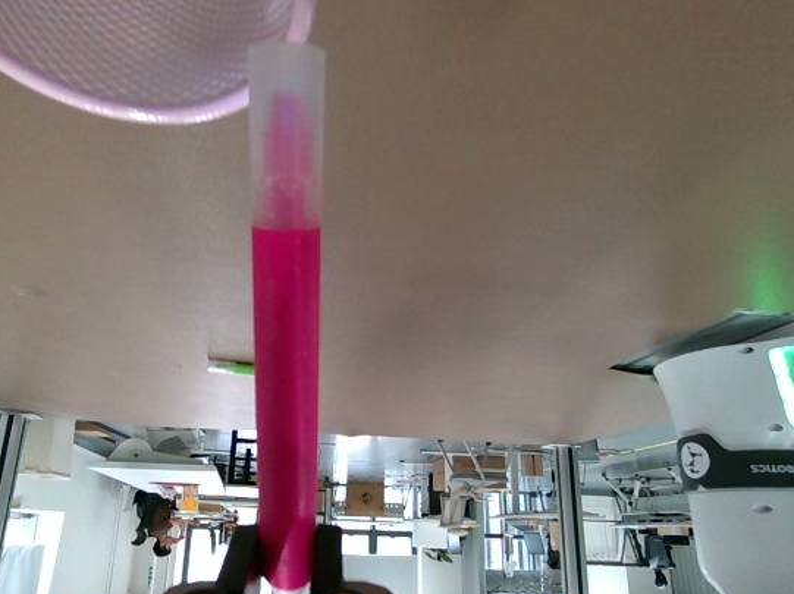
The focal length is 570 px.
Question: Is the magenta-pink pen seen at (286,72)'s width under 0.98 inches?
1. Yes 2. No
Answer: 1. Yes

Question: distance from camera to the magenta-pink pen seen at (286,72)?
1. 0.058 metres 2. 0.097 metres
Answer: 2. 0.097 metres

